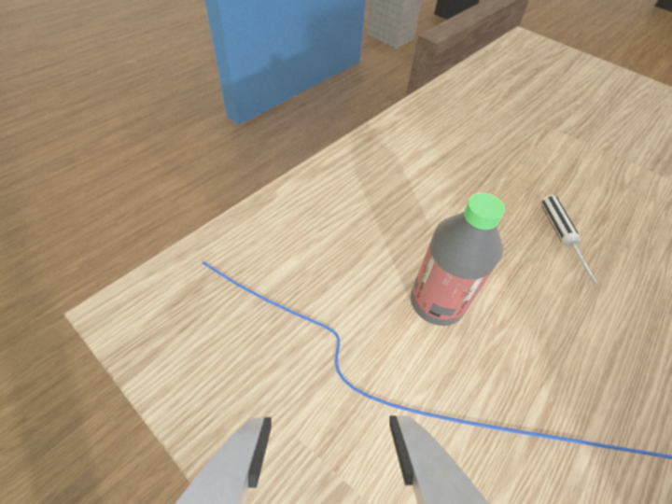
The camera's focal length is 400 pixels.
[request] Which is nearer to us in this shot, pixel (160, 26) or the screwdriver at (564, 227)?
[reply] The screwdriver at (564, 227) is closest.
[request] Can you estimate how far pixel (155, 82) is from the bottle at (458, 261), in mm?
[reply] 2002 mm
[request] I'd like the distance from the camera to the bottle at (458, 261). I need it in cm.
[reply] Estimated at 35.5 cm.
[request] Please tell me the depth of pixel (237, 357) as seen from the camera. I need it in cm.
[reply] That's 40.9 cm.
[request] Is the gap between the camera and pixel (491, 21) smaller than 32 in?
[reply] no
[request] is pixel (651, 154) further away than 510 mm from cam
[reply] yes
